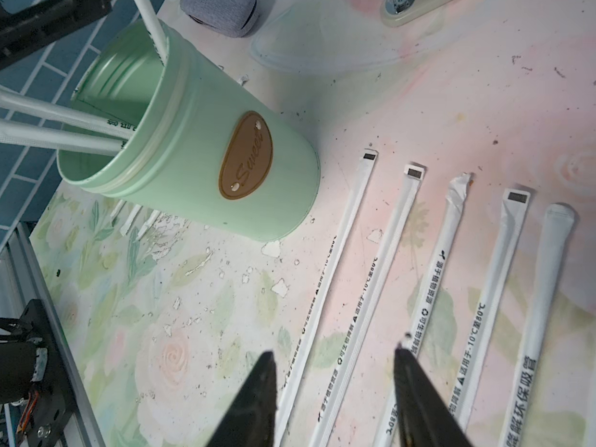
[request] Under the convention that brightness falls off with distance from the lens in a depth image, which object shows up more dimly, the brown oval label at (249,153) or the grey pouch at (217,1)?
[reply] The grey pouch
[request] Sorting by position in the frame with the lowest in the image listed first, which of the brown oval label at (249,153) or the grey pouch at (217,1) comes first?
[reply] The brown oval label
